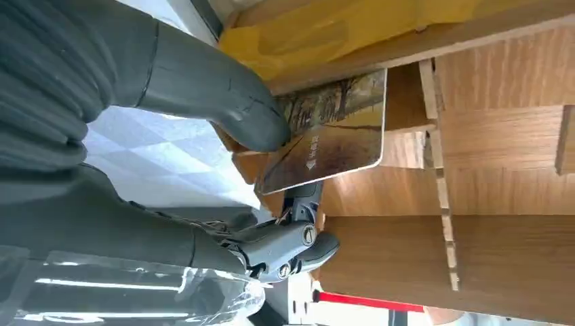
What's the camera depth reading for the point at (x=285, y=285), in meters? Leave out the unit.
1.16
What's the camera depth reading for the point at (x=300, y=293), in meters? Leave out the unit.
1.29
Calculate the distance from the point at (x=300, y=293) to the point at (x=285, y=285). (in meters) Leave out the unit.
0.17
